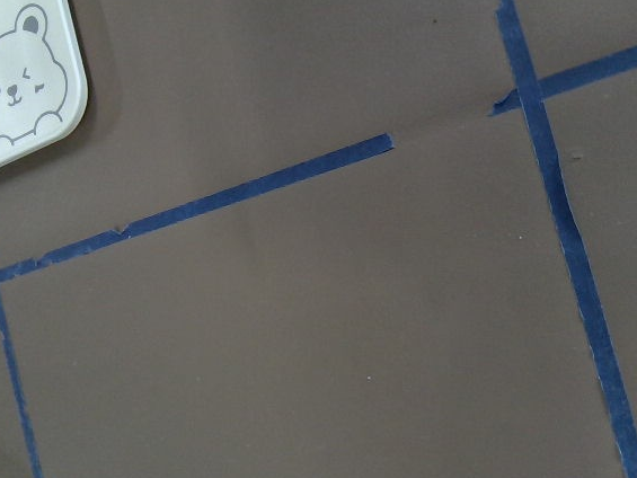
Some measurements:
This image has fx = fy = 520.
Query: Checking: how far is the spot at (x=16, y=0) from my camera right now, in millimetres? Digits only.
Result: 372
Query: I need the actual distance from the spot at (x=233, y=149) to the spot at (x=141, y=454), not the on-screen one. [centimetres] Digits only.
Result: 21.7
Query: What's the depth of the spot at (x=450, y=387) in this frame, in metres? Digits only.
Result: 0.279
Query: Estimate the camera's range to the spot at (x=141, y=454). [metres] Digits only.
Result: 0.355
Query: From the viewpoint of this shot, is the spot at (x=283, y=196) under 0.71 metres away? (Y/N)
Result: Y
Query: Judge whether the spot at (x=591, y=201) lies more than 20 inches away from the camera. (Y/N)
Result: N
